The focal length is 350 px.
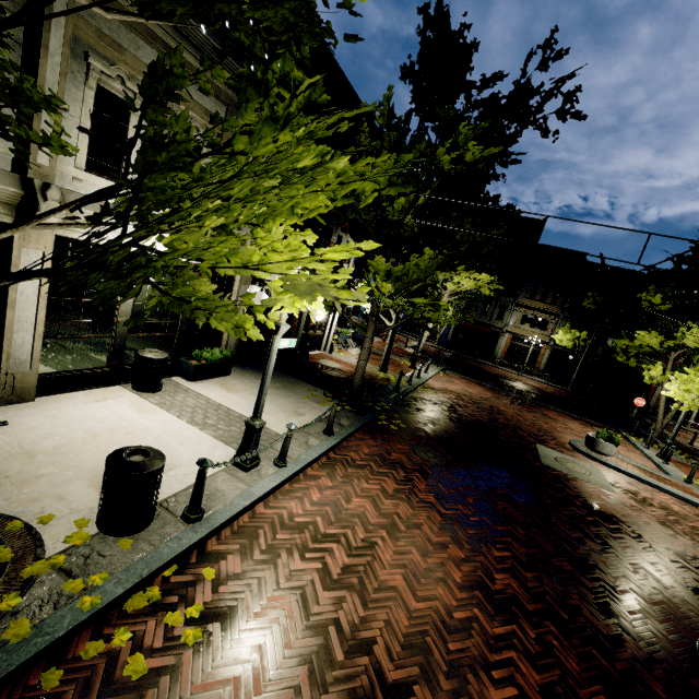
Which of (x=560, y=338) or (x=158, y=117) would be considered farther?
(x=560, y=338)

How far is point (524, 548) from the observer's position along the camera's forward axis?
6332mm

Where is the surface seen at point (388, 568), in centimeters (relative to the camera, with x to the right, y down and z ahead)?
(55, 312, 497)

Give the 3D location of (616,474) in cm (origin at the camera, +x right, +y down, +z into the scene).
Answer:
(909, 425, 1189)

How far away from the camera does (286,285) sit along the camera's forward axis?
2.54 metres

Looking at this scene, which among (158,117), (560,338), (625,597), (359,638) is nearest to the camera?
(158,117)

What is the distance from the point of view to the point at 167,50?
6348 mm

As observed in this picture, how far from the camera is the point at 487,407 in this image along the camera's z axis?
631 inches

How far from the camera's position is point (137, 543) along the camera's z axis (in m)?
4.08

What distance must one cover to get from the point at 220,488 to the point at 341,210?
7363 millimetres

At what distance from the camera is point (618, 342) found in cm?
1822

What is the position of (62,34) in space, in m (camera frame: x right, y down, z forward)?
(-4.16, -4.57, 5.07)

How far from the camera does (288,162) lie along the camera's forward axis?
2.63m

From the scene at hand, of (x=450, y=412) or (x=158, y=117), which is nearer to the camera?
(x=158, y=117)

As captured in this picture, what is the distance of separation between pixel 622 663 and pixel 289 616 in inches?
172

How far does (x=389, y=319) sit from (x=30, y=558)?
125ft

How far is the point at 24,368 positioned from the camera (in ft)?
19.8

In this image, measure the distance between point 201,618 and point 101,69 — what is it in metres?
7.99

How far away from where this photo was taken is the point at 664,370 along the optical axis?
18.5m

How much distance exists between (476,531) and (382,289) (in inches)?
216

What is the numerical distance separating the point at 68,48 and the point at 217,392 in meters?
6.73

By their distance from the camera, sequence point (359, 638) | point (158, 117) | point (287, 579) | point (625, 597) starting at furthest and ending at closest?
1. point (625, 597)
2. point (287, 579)
3. point (359, 638)
4. point (158, 117)

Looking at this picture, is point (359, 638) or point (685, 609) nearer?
point (359, 638)
